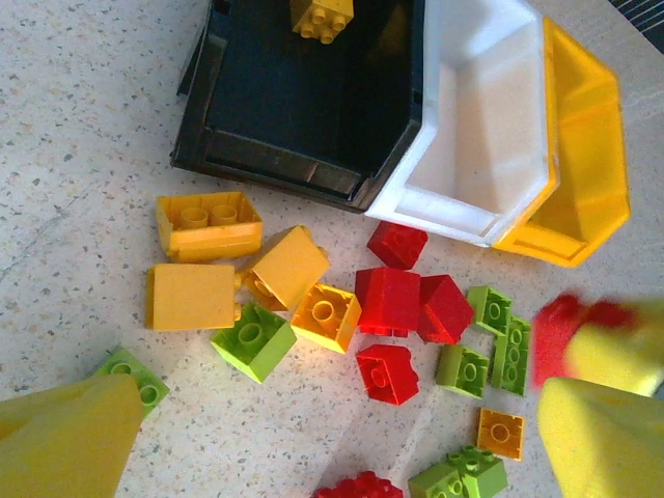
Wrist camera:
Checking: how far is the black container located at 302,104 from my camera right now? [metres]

~0.276 metres.

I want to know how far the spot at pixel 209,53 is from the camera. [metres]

~0.172 metres.

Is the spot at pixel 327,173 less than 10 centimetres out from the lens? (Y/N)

N.

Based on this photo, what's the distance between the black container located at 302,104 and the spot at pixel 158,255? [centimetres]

~13.9 centimetres.

